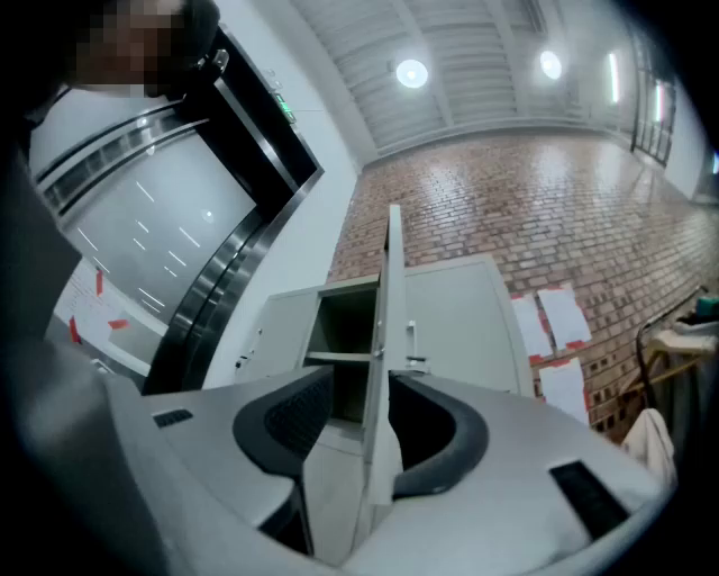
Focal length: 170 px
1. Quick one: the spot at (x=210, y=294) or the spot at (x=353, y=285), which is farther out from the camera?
the spot at (x=210, y=294)
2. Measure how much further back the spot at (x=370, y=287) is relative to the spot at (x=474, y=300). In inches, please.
5.3 inches
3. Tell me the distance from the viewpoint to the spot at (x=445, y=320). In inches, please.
14.1 inches
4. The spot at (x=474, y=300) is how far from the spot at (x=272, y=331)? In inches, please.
25.7 inches
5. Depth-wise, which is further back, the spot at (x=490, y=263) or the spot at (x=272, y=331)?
the spot at (x=272, y=331)
